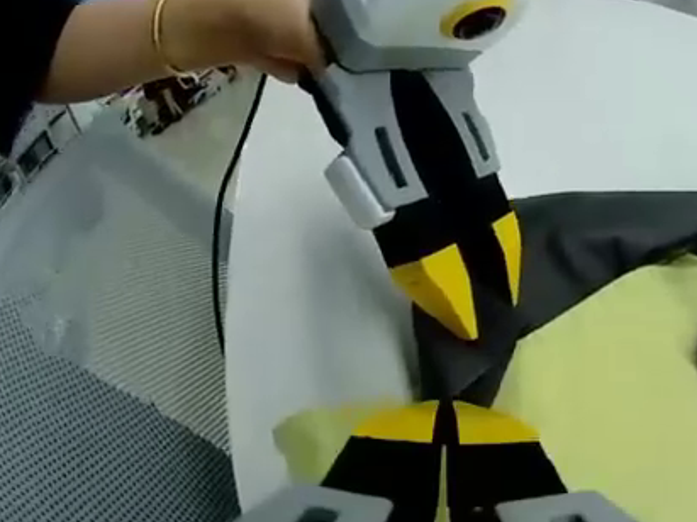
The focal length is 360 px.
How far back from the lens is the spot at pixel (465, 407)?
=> Roughly 10.5 centimeters from the viewpoint.
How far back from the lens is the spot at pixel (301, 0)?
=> Roughly 12.9 centimeters from the viewpoint.
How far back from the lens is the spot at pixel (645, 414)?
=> Roughly 10.4 centimeters from the viewpoint.
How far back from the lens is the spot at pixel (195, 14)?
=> Roughly 14.0 centimeters from the viewpoint.
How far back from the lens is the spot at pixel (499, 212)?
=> Roughly 15.6 centimeters from the viewpoint.
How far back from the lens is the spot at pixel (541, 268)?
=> Roughly 17.8 centimeters from the viewpoint.
